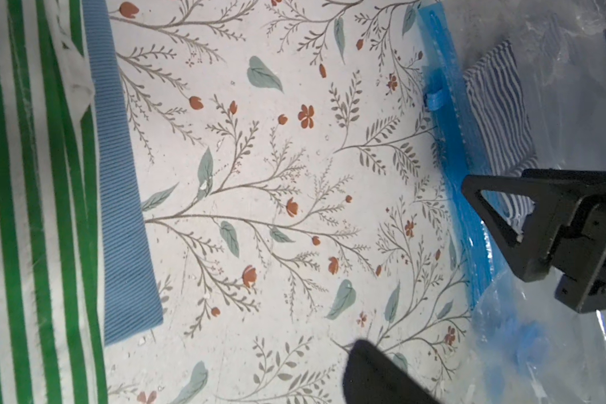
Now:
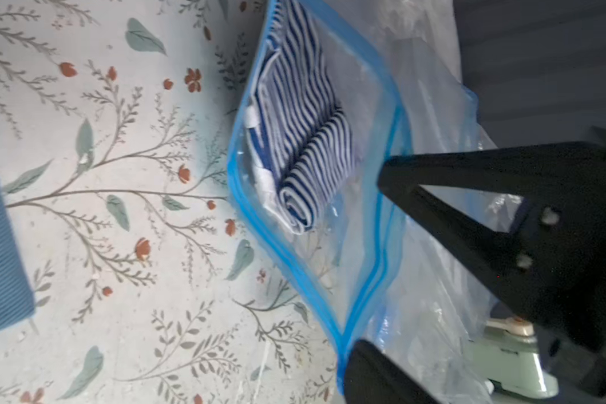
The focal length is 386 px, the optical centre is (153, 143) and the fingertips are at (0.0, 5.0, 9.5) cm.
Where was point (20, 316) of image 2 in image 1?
[152, 324]
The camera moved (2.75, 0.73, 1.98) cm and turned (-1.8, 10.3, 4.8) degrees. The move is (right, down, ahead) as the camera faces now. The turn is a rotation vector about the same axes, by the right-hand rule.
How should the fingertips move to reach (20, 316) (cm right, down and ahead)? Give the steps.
In image 1: (152, 324)
Lens distortion: small
Corrected for the turn = (152, 324) rotated by (1.8, -10.3, -4.8) degrees = (97, 314)
Disparity in x = 97 - 20 = 77 px
Pixels from centre = 97 - 153 = -56 px
Depth = (focal length * move right - pixels from centre * move ahead) / disparity = (386 * 2.75 - (-56) * 1.98) / 77 = (1061.5 - (-110.88)) / 77 = 1172.38 / 77 = 15.2 cm
Right of the camera ≈ -5.2 cm
Down from the camera ≈ 6.4 cm
Offset = (right, down, depth) - fingertips = (-5.2, 6.4, 15.2) - (0.0, 5.0, 9.5) = (-5.2, 1.4, 5.7) cm
Between the fingers? no
